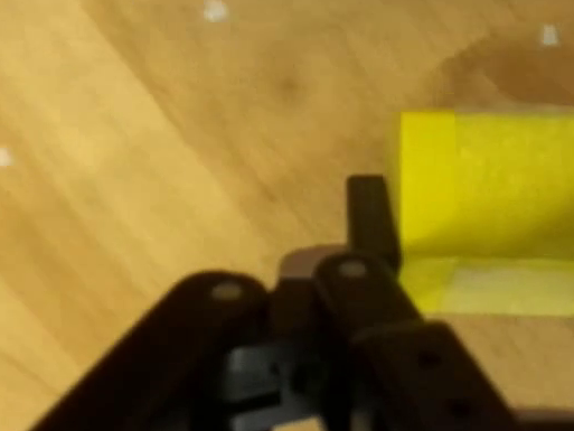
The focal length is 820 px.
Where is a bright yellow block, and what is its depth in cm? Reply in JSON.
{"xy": [520, 184], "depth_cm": 14.0}
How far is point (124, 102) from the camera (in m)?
0.216
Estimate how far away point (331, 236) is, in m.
0.222
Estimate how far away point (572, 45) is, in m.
0.193
